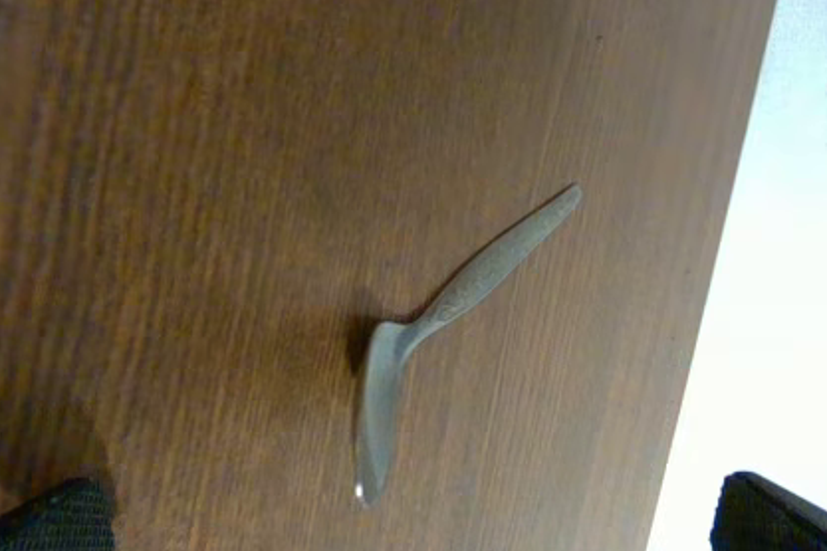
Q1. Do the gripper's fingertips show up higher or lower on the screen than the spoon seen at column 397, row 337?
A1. lower

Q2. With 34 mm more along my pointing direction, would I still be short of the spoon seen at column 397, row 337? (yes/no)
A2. yes

